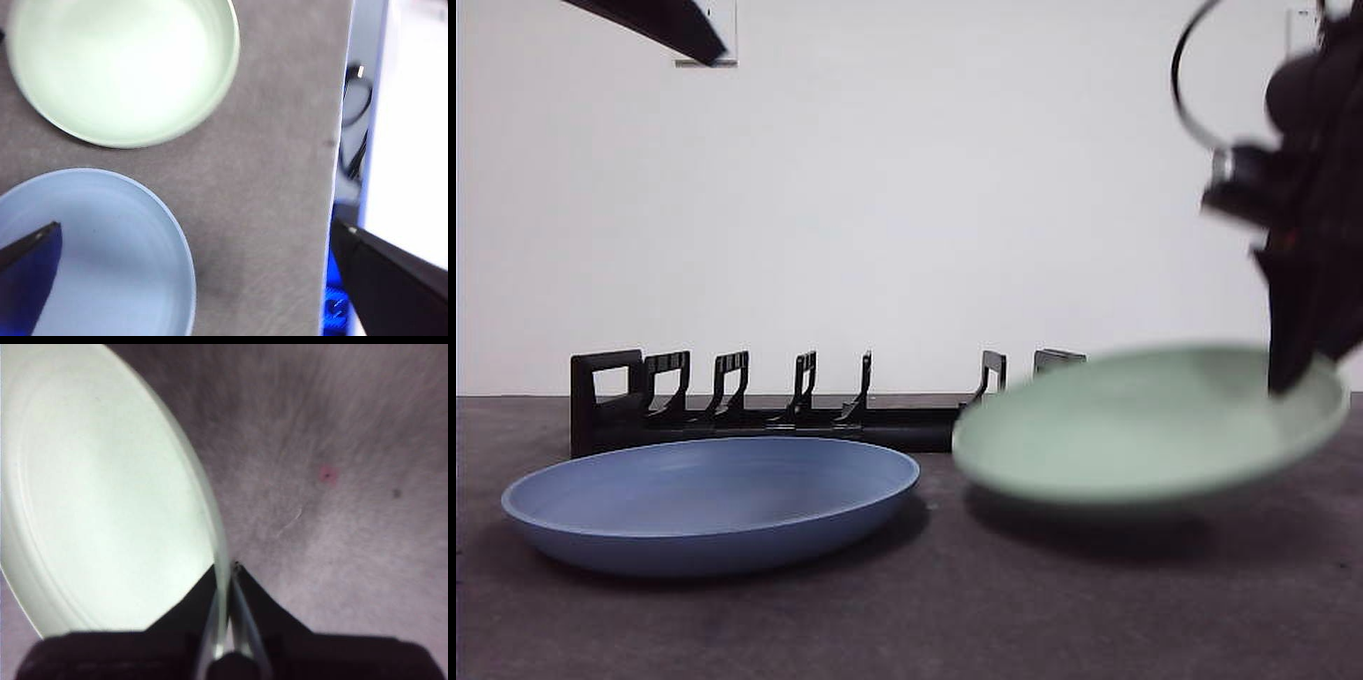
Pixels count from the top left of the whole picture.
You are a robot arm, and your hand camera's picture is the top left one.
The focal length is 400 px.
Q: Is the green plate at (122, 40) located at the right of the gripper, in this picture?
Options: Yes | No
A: No
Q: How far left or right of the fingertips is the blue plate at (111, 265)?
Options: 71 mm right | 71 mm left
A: 71 mm left
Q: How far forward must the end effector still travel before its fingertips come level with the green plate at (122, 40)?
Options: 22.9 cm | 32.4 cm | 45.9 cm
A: 32.4 cm
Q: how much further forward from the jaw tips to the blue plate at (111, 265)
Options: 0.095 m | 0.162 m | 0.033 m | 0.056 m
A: 0.162 m
